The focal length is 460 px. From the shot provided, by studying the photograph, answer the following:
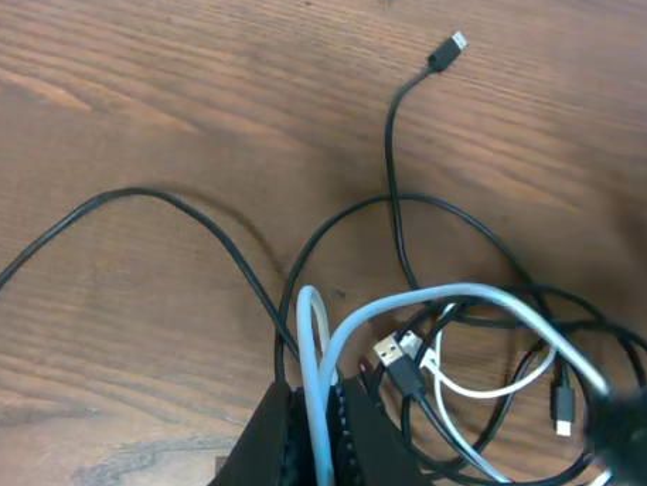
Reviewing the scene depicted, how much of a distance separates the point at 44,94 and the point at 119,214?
0.103m

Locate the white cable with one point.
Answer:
(472,289)

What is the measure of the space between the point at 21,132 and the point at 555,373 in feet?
1.216

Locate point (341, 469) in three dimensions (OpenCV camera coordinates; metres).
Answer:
(0.003, 0.035, 0.072)

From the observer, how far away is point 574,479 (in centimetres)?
26.5

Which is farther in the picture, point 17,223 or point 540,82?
point 540,82

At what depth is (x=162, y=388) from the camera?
9.99 inches

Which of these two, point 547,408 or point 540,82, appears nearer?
point 547,408

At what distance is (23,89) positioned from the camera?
30.1 cm

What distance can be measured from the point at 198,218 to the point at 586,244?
0.261 m

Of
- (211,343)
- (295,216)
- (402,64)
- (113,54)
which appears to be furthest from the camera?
(402,64)

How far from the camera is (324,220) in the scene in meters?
0.298

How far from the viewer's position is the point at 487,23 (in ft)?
1.214

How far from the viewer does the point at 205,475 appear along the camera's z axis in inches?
9.57

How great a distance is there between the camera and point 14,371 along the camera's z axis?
24.7 cm

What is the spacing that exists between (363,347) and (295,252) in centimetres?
7.1

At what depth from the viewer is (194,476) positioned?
0.242 metres

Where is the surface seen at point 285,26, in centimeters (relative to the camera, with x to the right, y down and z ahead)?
(-2.9, -16.3, 34.4)
